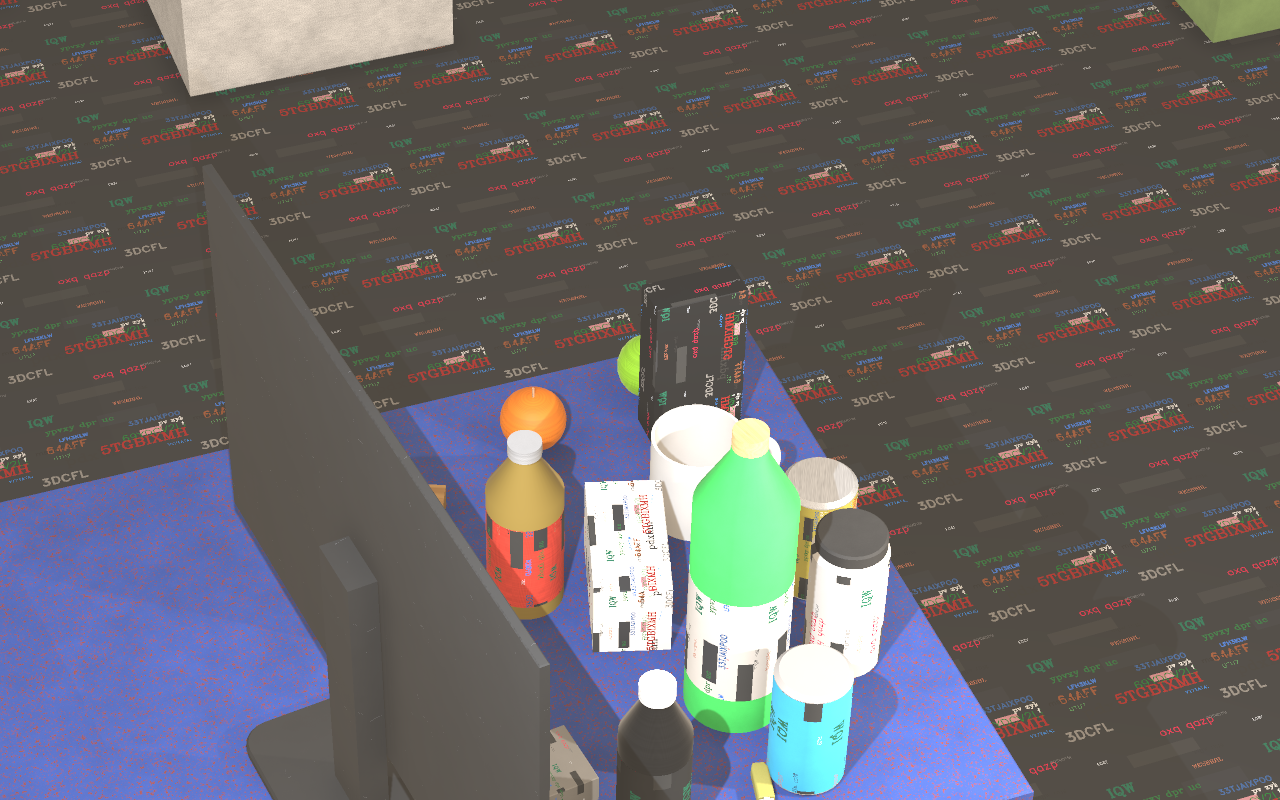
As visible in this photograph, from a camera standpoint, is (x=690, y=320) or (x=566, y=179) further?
(x=566, y=179)

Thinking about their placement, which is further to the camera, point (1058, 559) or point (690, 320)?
point (1058, 559)

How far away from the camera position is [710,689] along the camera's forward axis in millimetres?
2515

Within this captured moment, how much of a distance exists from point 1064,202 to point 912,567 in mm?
847

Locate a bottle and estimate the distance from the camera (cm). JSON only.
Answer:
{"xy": [655, 744], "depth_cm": 234.4}

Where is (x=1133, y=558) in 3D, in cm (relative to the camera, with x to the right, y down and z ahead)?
(66.7, 21.4, 402.7)

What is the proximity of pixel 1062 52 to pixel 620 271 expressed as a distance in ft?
3.044

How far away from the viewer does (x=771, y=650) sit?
248.6 cm

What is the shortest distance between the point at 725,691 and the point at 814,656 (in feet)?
0.335

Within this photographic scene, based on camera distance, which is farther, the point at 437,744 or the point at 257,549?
the point at 257,549

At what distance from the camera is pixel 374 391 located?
166.96 inches

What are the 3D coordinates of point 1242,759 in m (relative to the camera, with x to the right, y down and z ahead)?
(0.761, 0.454, 3.765)

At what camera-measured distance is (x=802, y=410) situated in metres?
4.232

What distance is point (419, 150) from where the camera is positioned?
183.41 inches

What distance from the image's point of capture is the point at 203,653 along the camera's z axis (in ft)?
8.521

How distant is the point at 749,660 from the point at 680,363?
36.8cm

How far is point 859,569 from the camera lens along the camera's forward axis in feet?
8.204

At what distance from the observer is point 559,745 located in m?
2.490
